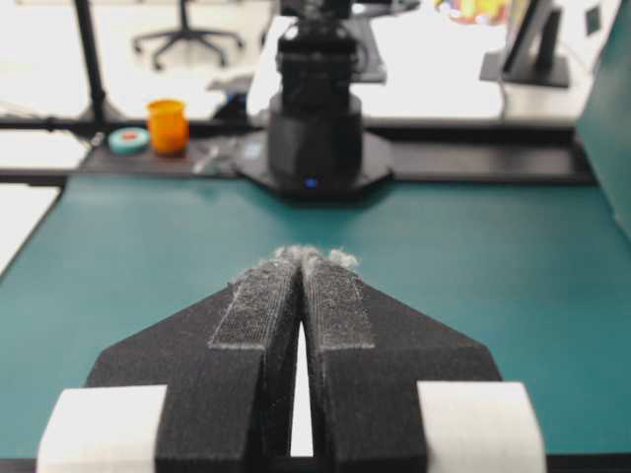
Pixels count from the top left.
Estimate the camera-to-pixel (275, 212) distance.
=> Roughly 81.1 centimeters.
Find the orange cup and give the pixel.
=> (169, 127)
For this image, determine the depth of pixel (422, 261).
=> Roughly 70.7 centimeters from the viewpoint.
